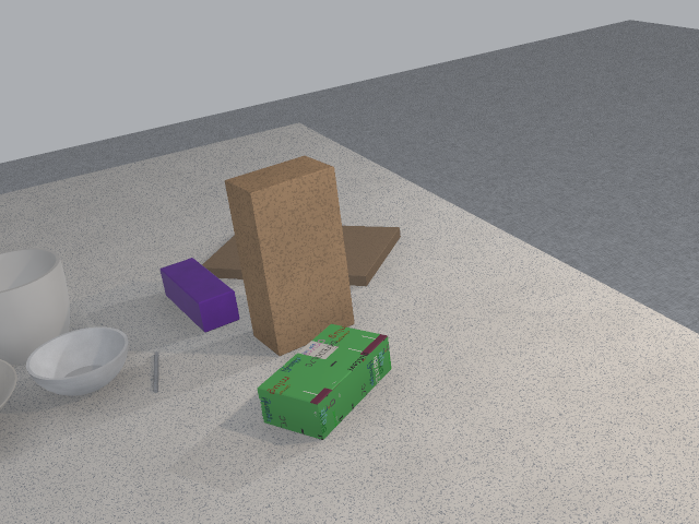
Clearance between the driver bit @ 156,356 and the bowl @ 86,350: 2.7 centimeters
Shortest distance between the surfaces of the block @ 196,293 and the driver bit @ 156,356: 5.2 centimeters
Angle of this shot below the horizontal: 25 deg
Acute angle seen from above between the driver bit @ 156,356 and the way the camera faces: 8 deg
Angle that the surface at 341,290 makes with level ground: 90 deg
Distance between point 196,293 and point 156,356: 8.0 centimeters
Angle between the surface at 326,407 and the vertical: 0 deg
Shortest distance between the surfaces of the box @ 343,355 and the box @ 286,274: 3.7 centimeters
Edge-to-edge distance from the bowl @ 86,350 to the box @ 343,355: 15.3 centimeters
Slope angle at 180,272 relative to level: 0 deg
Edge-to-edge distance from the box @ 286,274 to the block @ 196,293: 4.2 centimeters
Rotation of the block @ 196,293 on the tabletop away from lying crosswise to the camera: 58 deg
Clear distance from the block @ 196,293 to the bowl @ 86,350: 7.8 centimeters
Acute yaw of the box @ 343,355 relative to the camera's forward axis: 35 deg
